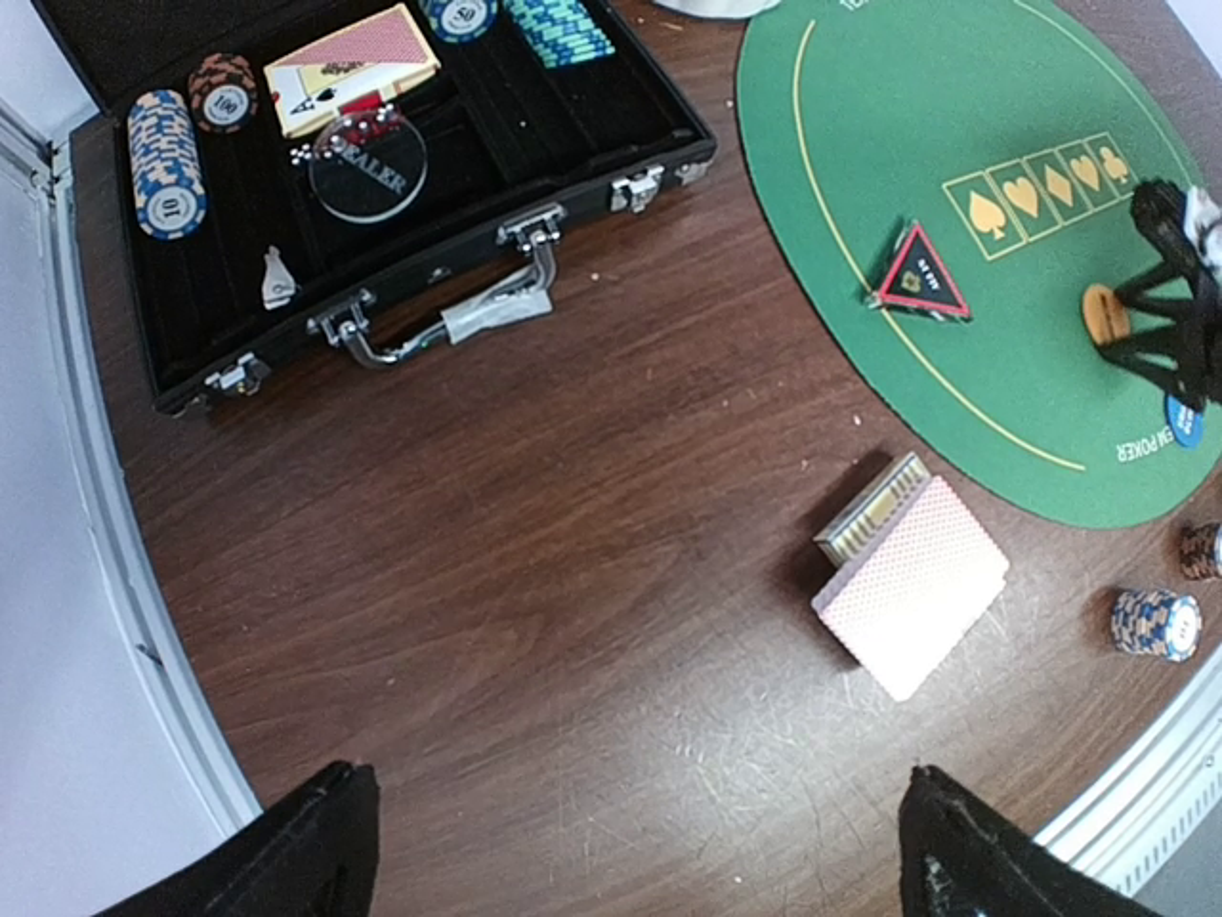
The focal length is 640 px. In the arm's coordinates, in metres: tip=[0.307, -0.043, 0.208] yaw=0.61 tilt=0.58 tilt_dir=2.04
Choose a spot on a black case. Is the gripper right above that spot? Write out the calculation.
Black case: at (541, 151)
Spot straight below the gripper: (594, 654)
Error right in the picture ≈ -0.033 m
Error up in the picture ≈ 0.245 m
Picture right, in the arm's axes = (cos(yaw), sin(yaw)) = (cos(0.61), sin(0.61)) = (0.820, 0.573)
Picture up, in the arm's axes = (-sin(yaw), cos(yaw)) = (-0.573, 0.820)
Move = error right × picture right + error up × picture up = -0.033 × (0.820, 0.573) + 0.245 × (-0.573, 0.820) = (-0.167, 0.182) m
New position = tip + move = (0.307, -0.043) + (-0.167, 0.182) = (0.140, 0.139) m
Distance to move = √((-0.167)² + 0.182²) = 0.247 m
Lined up (within 0.02 m)? 0.247 ≥ 0.02, so no
